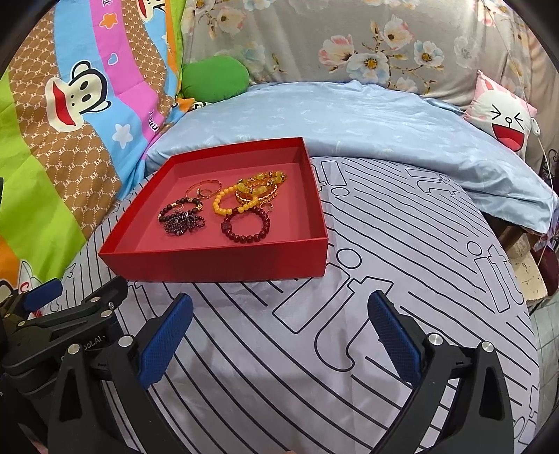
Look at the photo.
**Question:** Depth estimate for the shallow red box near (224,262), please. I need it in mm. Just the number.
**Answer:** 176

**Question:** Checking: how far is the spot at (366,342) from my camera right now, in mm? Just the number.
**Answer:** 146

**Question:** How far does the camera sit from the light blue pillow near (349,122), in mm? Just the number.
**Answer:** 433

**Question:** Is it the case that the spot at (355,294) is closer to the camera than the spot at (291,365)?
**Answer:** no

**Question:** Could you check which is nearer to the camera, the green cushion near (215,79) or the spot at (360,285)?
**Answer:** spot at (360,285)

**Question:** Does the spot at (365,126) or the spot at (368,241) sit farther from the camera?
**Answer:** spot at (365,126)

